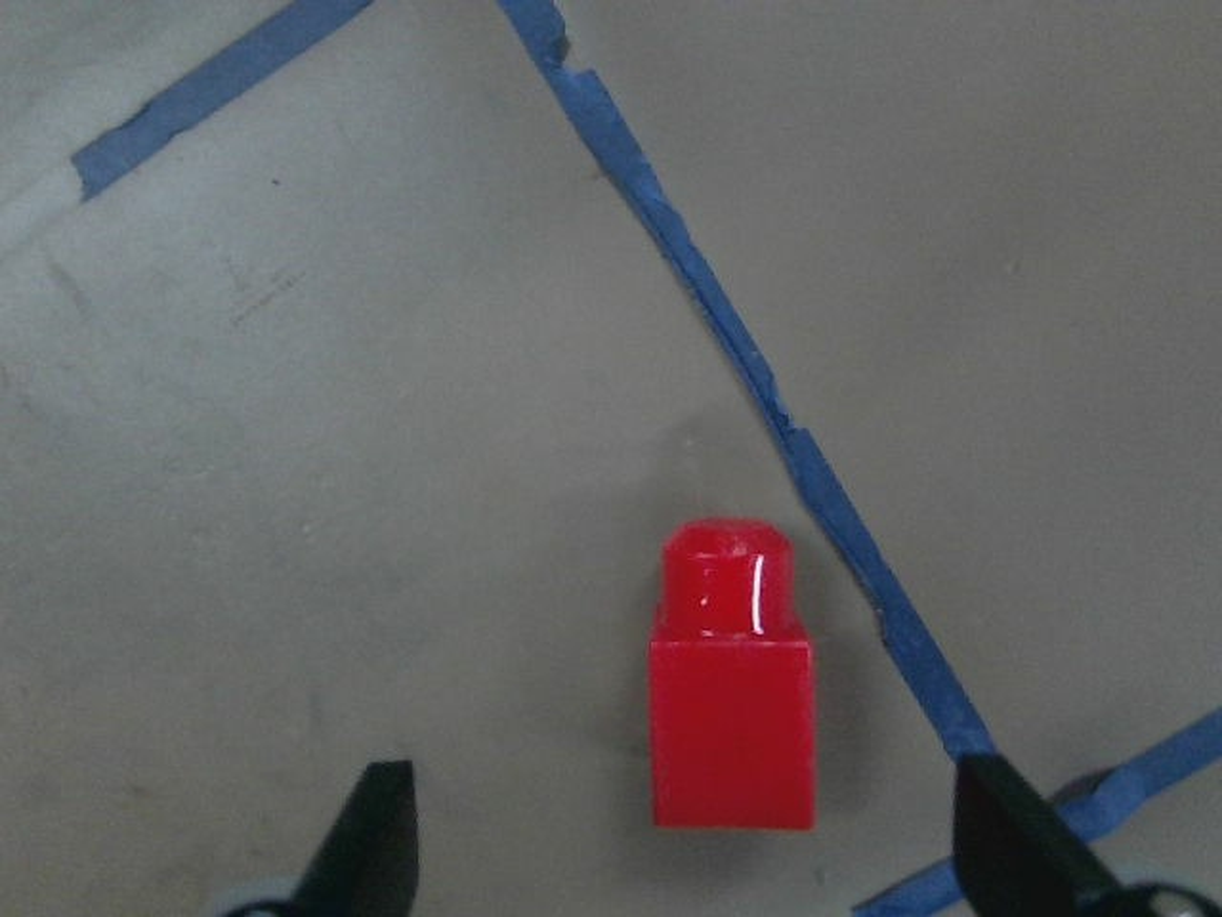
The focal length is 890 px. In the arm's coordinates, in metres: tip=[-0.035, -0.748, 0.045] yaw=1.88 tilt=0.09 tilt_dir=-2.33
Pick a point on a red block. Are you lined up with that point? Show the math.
Red block: at (732, 696)
Going straight down, the gripper lands at: (678, 758)
Error right in the picture ~ 0.011 m
Error up in the picture ~ 0.012 m
Picture right, in the arm's axes = (cos(yaw), sin(yaw)) = (cos(1.88), sin(1.88)) = (-0.304, 0.953)
Picture up, in the arm's axes = (-sin(yaw), cos(yaw)) = (-0.953, -0.304)
Move = error right * picture right + error up * picture up = 0.011 * (-0.304, 0.953) + 0.012 * (-0.953, -0.304) = (-0.015, 0.007) m
Goal = tip + move = (-0.035, -0.748) + (-0.015, 0.007) = (-0.050, -0.741) m
Distance to move = sqrt((-0.015)**2 + 0.007**2) = 0.017 m
Lined up (within 0.02 m)? 0.017 < 0.02, so yes
